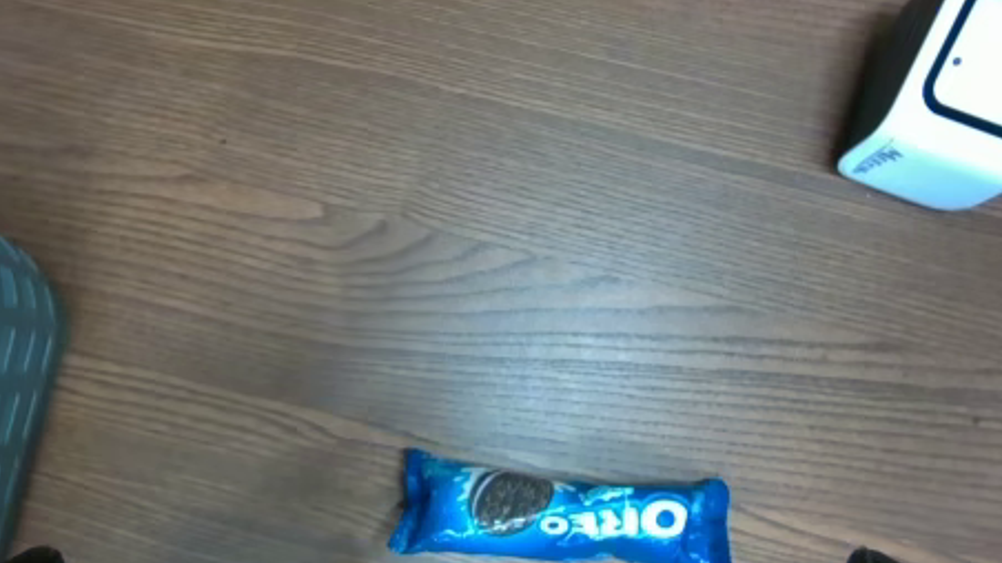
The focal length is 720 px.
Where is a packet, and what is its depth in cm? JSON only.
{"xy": [479, 510], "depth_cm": 39.5}
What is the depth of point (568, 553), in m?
0.402
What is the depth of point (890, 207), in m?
0.460
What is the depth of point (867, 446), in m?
0.448
